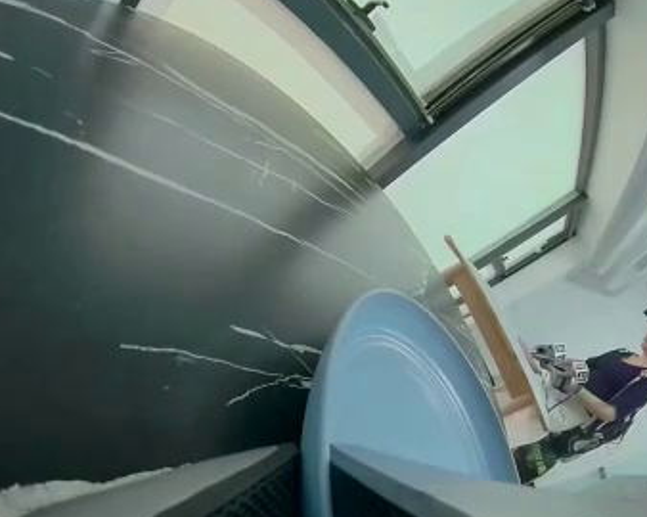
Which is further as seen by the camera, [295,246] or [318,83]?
[318,83]

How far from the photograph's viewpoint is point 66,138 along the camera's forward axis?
0.106 m

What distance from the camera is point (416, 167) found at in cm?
120.2

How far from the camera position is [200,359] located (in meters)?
0.098

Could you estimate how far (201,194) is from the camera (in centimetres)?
15.8

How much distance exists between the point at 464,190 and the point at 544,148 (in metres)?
0.548

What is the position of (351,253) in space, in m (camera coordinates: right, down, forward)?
(0.026, -0.005, 0.270)

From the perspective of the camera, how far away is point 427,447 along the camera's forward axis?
158 millimetres

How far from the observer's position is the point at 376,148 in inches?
41.64

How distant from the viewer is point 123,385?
71 mm

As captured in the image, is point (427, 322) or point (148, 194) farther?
point (427, 322)

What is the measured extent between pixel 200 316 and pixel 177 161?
102mm

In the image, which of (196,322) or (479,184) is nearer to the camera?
(196,322)

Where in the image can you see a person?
[632, 380]

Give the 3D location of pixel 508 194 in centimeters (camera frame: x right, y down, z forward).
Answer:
(113.8, -42.3, 165.3)

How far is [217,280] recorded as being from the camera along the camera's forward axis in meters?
0.129

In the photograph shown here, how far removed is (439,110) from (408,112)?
0.118 m

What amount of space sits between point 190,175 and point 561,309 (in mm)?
3685
